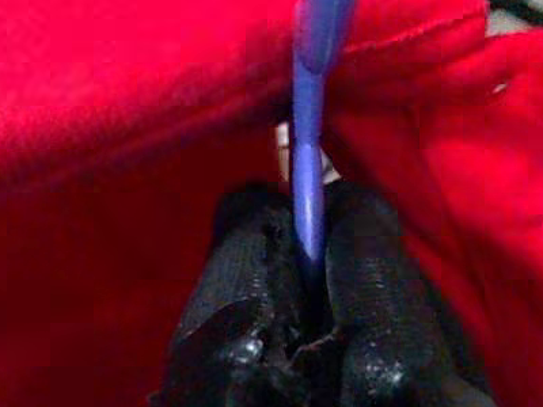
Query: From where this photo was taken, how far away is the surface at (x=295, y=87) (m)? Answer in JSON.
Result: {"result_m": 0.078}
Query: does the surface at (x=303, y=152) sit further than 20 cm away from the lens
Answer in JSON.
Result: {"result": false}
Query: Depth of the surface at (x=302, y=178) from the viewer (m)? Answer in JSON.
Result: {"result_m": 0.080}
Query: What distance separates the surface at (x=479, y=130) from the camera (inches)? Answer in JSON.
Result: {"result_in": 4.3}
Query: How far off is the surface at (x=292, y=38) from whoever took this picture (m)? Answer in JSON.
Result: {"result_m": 0.080}
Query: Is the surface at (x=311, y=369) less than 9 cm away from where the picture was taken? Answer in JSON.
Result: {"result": true}
